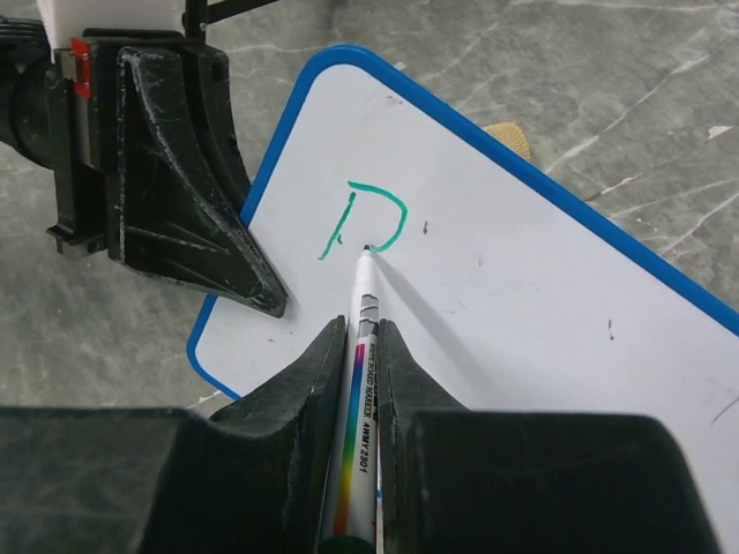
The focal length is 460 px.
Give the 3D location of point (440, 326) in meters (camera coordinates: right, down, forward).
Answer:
(0.027, 0.022, 0.198)

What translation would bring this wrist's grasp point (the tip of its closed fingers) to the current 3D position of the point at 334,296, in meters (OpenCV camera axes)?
(-0.015, -0.009, 0.060)

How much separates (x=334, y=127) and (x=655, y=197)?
0.906 feet

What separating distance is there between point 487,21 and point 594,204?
184 mm

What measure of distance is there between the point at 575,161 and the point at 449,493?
364 mm

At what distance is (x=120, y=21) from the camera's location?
177 mm

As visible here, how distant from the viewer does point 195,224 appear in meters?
0.204

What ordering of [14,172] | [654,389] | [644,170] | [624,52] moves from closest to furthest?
[654,389] < [644,170] < [624,52] < [14,172]

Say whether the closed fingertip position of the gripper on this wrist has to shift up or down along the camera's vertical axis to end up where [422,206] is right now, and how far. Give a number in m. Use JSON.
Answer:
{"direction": "up", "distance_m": 0.045}

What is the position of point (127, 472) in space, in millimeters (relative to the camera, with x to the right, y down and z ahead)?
(-18, 14, 33)

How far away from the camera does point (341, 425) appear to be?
0.332ft

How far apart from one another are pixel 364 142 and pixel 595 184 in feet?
0.797

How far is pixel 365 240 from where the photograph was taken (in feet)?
0.623

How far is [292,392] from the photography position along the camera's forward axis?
3.45 inches

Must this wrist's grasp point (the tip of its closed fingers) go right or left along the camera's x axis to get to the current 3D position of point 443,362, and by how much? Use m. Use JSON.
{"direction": "right", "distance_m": 0.035}

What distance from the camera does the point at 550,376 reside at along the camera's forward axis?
19.2 cm

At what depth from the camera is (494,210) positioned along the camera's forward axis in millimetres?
167

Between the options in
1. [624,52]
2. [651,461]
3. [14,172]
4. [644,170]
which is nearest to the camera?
[651,461]

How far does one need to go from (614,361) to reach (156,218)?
0.206m

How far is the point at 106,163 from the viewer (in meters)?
0.183

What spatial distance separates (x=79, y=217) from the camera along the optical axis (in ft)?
0.651

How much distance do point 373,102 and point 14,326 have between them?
391 millimetres

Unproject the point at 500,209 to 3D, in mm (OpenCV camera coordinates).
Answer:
(45, -24, 166)

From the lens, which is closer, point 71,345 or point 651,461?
point 651,461

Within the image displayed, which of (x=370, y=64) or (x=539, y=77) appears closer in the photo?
(x=370, y=64)

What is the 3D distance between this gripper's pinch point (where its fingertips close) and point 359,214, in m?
0.056
